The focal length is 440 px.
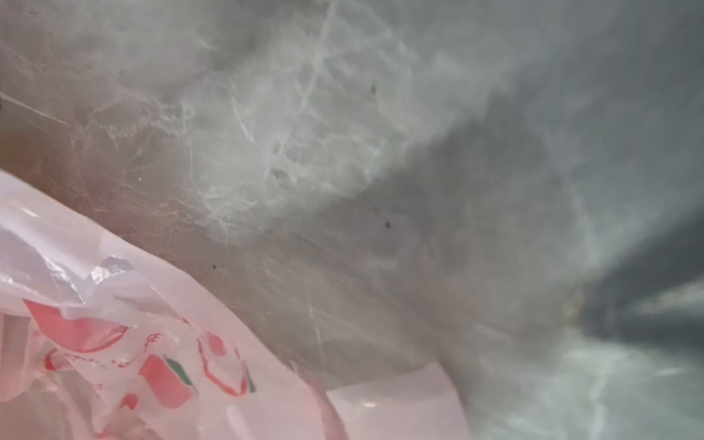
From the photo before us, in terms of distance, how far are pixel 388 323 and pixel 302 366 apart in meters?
0.063

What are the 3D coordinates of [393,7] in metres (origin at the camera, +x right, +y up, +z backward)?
(0.008, 0.044, -0.101)

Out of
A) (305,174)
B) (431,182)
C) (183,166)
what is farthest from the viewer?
(183,166)

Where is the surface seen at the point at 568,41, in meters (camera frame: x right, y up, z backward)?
(0.038, 0.030, -0.087)

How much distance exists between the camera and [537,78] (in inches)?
3.62

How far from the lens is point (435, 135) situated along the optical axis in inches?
4.28

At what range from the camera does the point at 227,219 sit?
17.4cm

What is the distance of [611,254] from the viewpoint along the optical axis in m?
0.099

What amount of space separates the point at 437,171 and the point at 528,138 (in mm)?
22

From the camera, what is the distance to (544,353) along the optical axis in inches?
4.67

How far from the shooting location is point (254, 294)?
18.8 cm

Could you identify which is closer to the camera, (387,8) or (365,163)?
(387,8)

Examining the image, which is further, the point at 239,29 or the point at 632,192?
the point at 239,29

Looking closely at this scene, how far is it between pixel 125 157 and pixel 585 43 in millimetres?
191

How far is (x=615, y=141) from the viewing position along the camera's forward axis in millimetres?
90

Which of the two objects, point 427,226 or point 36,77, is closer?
point 427,226

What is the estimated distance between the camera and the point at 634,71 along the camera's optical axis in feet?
0.275

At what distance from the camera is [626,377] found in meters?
0.109

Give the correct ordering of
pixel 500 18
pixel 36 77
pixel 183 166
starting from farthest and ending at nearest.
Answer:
pixel 36 77
pixel 183 166
pixel 500 18

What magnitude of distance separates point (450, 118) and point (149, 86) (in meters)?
0.120

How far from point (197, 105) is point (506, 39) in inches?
4.16

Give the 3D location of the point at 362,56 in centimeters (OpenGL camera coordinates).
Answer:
(0.1, 3.7, -11.0)

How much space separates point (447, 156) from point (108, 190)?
199mm
